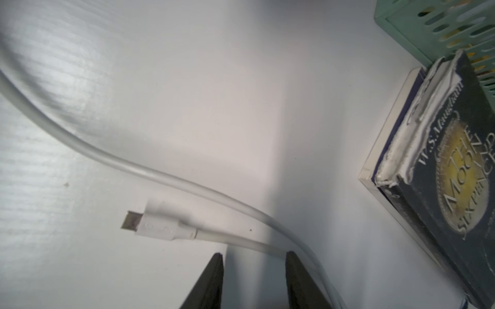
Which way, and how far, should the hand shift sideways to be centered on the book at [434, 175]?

For the book at [434, 175]: 16.1 centimetres to the right.

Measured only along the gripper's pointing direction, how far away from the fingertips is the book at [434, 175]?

Around 7.0 centimetres forward.

